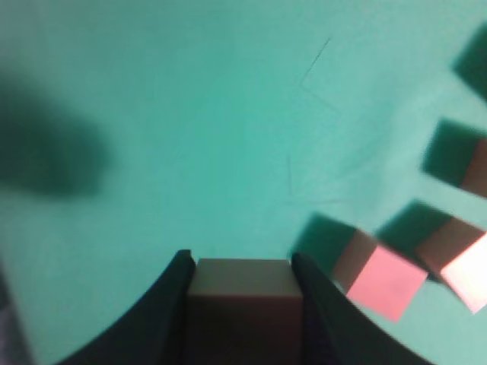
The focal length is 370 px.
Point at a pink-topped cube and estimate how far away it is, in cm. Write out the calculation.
Pixel: (379, 279)
Endpoints: (359, 303), (393, 252)
Size in the image = sqrt((393 - 359)^2 + (303 - 252)^2) = 61 px
Real size ≈ 3.1 cm
Depth = focal length * real size / size in the image = 370 * 3.1 / 61 = 18.8 cm
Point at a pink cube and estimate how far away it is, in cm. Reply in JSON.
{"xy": [453, 252], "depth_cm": 18.7}
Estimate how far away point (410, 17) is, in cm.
19.4
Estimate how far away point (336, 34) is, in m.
0.19
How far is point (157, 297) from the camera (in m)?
0.09
